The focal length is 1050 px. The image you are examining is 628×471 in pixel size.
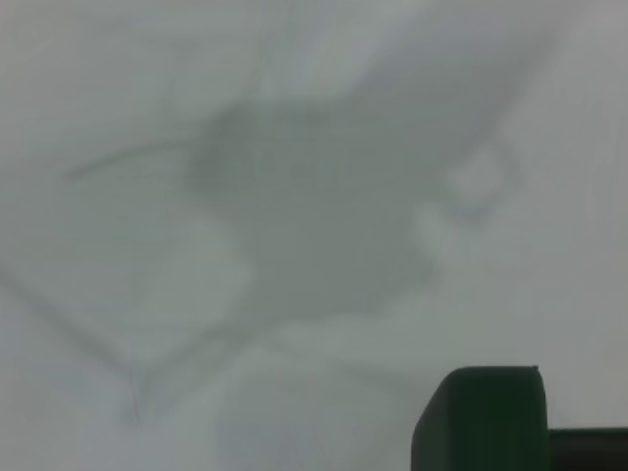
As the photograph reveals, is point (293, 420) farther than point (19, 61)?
No

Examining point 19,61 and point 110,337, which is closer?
point 110,337

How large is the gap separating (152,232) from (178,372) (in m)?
0.070

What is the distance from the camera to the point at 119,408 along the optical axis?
365 mm

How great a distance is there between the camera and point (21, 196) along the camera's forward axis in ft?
1.472

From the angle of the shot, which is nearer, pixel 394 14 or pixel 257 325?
pixel 257 325

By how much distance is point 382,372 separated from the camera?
0.345m

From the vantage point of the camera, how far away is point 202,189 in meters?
0.421

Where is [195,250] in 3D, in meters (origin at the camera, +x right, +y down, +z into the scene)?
(-0.046, 0.006, 0.401)

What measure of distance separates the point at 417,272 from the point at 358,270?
0.021 m

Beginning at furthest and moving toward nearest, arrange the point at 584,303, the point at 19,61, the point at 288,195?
the point at 19,61, the point at 288,195, the point at 584,303

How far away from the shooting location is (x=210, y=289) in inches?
15.24

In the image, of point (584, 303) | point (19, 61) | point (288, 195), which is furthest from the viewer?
point (19, 61)

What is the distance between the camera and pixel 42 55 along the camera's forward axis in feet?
1.670

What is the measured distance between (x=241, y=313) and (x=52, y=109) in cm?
16.5

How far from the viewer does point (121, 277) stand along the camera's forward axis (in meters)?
0.403

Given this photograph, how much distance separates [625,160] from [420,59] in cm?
9.8

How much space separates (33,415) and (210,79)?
170mm

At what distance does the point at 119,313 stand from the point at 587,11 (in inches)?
8.46

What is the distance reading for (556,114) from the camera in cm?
39.4

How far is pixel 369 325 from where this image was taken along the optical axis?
358mm

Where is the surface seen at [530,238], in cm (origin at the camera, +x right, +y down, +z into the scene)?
(7.3, 0.1, 36.3)

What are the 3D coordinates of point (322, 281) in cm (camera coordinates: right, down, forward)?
(0.3, 1.6, 37.5)
